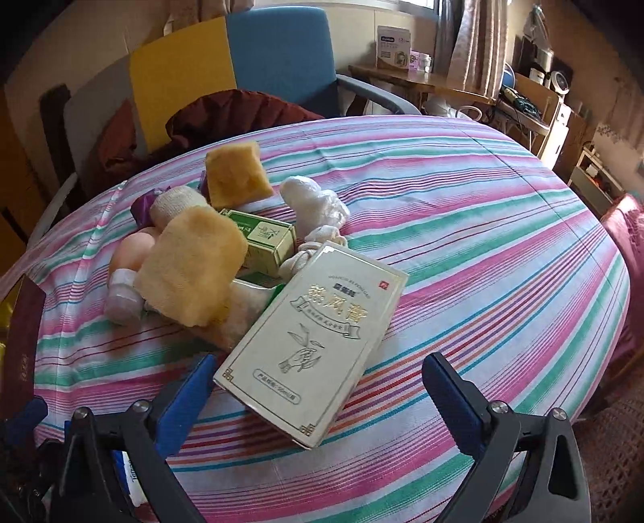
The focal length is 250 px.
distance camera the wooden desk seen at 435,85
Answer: 621 millimeters, roughly.
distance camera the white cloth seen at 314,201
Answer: 196 millimeters, roughly.
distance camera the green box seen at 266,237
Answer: 172 millimeters, roughly.
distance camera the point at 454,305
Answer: 165 millimeters, roughly.
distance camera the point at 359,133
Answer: 343 millimeters, roughly.
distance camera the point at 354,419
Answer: 125 millimeters, roughly.
